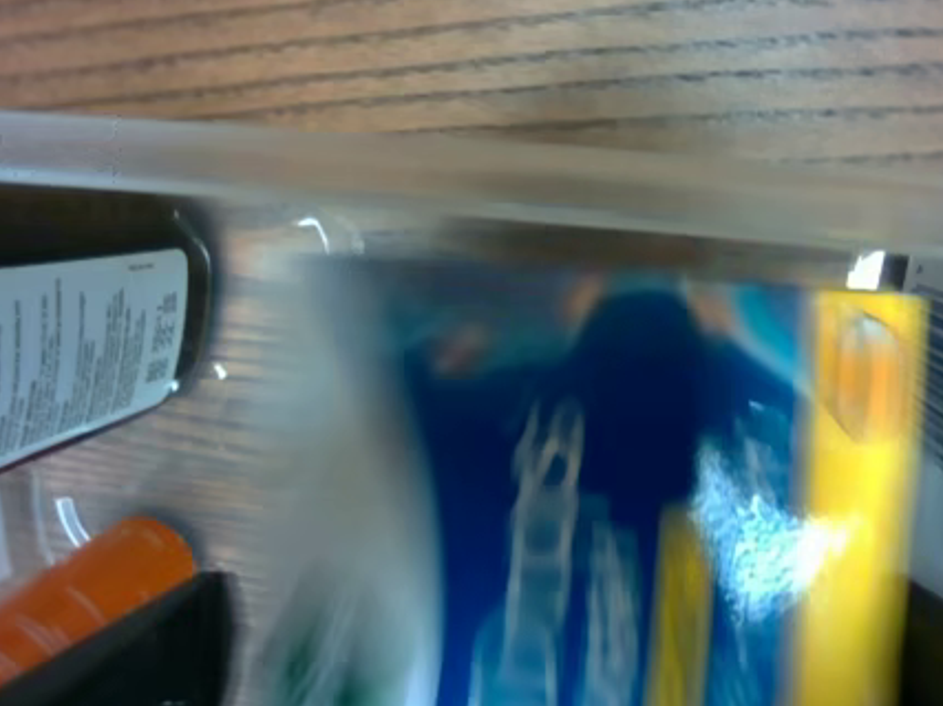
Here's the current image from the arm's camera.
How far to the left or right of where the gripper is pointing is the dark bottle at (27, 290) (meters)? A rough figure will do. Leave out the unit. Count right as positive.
-0.08
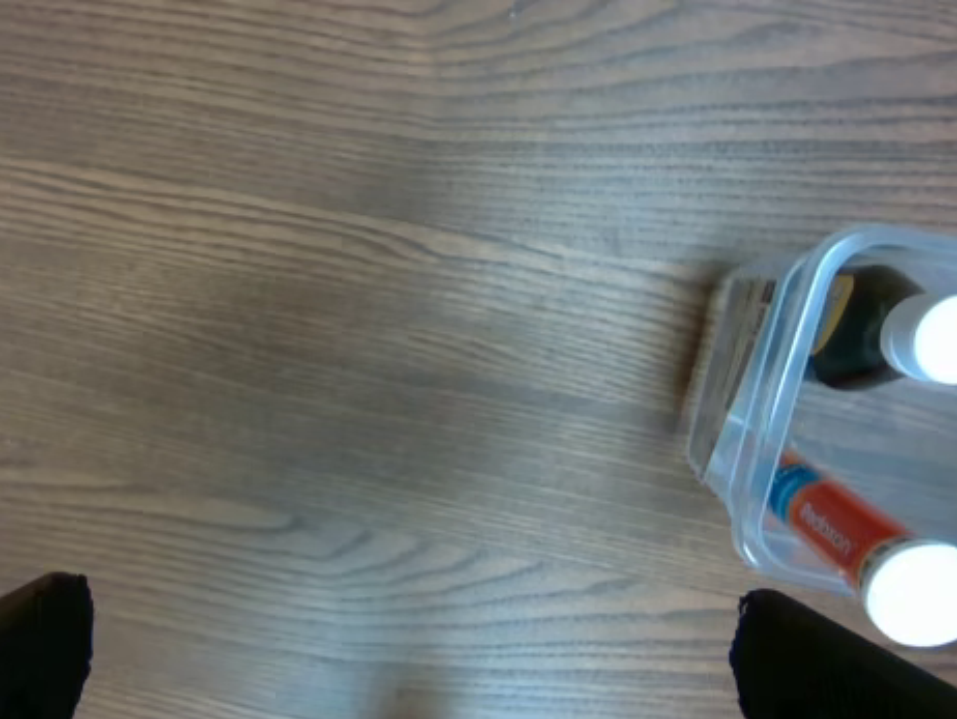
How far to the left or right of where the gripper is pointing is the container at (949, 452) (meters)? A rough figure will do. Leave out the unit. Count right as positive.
+0.27
